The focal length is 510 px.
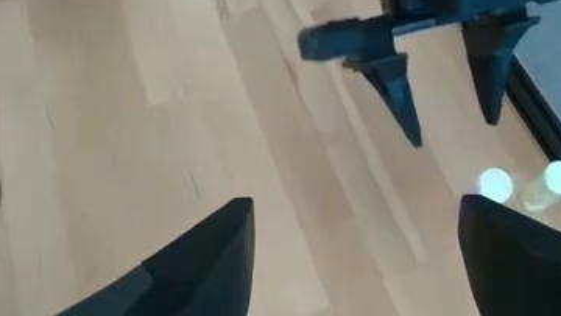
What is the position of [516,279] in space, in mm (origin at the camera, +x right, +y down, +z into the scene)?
(40, 20, 83)

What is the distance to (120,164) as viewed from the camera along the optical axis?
18.83 inches

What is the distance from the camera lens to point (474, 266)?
3.95 inches

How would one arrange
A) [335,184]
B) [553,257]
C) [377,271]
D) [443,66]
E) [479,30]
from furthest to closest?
1. [443,66]
2. [335,184]
3. [377,271]
4. [479,30]
5. [553,257]

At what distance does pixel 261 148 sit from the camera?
47.8 centimetres

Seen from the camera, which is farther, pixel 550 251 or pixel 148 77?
pixel 148 77

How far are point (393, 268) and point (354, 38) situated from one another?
0.700 feet

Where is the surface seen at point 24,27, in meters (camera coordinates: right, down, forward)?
(-0.274, -0.141, 0.549)

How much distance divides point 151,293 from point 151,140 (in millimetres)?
435

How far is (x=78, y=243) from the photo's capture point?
449 mm

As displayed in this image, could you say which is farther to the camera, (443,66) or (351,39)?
(443,66)

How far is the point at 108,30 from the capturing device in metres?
0.544

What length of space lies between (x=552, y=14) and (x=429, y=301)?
4.764 ft

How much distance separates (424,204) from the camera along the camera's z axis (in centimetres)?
44.8

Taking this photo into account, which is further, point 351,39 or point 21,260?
point 21,260

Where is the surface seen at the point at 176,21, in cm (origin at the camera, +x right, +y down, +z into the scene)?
(-11.1, -14.9, 54.6)

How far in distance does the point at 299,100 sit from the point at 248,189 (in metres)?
0.104

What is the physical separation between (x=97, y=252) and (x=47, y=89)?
0.597ft

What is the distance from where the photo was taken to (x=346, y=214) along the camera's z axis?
17.66 inches

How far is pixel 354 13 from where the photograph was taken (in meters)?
0.541

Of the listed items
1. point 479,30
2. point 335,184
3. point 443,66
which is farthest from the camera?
point 443,66

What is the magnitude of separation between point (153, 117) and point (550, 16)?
1.479 meters

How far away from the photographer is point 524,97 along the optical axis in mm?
474
